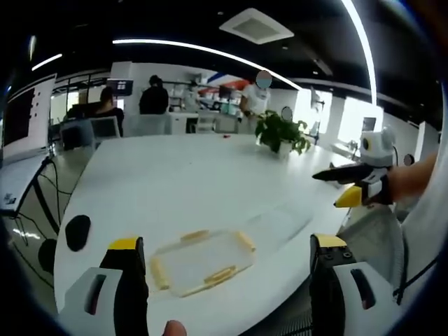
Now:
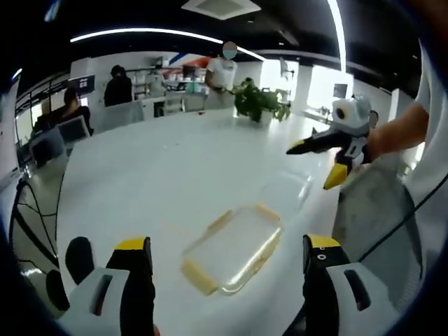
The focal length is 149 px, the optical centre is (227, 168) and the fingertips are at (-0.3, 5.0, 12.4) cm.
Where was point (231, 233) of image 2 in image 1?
[201, 250]
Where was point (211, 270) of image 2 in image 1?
[169, 273]
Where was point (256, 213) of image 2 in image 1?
[233, 239]
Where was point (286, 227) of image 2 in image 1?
[257, 260]
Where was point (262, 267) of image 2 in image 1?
[216, 286]
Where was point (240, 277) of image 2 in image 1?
[191, 287]
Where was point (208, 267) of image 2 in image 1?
[169, 269]
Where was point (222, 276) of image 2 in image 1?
[177, 281]
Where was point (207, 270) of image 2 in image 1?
[167, 272]
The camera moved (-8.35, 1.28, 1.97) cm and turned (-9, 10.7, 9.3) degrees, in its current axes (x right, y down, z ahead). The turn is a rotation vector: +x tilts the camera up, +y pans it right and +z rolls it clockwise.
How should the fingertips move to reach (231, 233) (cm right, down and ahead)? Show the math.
Match in image 1: (201, 250)
Lens distortion: large, but it has little effect on this depth
Without the rotation = (201, 250) rotated by (9, -10.7, -9.3) degrees = (186, 230)
Parallax in x = 186 - 231 = -45 px
Pixels from centre = 186 - 227 = -41 px
Depth = (focal length * move right - pixels from centre * move ahead) / parallax = (149 * (-8.35) - (-41) * 1.97) / (-45) = (-1244.15 - (-80.77)) / (-45) = -1163.38 / (-45) = 25.9 cm
Right of the camera ~ 0.7 cm
Down from the camera ~ 12.0 cm
Offset = (right, down, depth) - fingertips = (0.7, 12.0, 25.9) - (-0.3, 5.0, 12.4) = (1.0, 7.0, 13.5) cm
Would the fingertips close on that exact spot? no
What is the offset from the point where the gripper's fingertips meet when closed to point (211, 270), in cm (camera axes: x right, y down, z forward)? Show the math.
Match in image 1: (169, 273)
Lens distortion: too large to triangulate
Depth by eye ~ 18.5 cm
Right of the camera ~ -2.5 cm
Down from the camera ~ 15.3 cm
Offset = (right, down, depth) - fingertips = (-2.5, 15.3, 18.5) - (-0.3, 5.0, 12.4) = (-2.2, 10.3, 6.1) cm
Would the fingertips close on that exact spot? no
